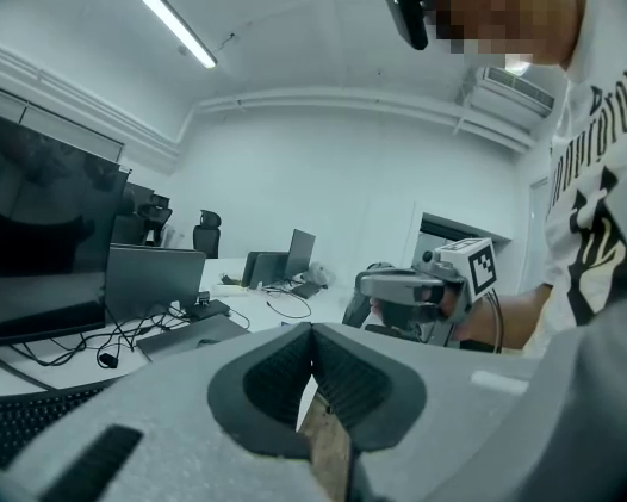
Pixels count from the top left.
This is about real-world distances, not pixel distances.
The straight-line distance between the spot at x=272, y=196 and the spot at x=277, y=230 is 47cm.
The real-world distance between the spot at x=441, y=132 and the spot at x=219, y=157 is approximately 324cm.
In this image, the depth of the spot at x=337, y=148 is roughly 203cm.
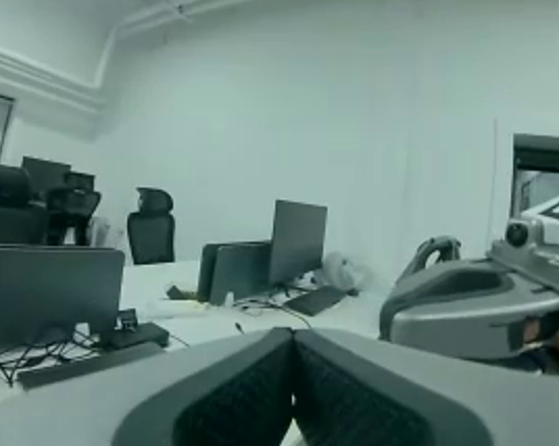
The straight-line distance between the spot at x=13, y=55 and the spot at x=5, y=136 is 101cm.
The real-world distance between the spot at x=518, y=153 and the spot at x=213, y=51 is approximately 269cm.
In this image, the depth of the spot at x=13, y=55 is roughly 210cm.
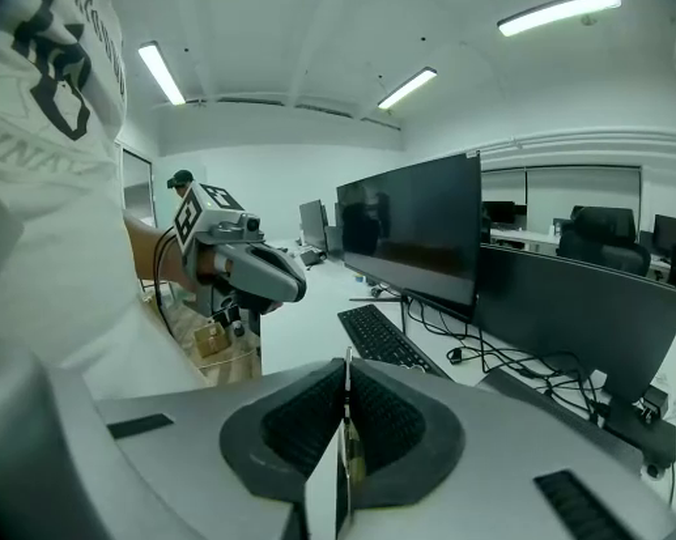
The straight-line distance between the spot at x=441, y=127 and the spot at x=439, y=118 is 19cm.
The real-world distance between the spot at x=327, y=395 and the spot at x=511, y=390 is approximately 42cm.
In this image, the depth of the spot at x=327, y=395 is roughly 8cm.
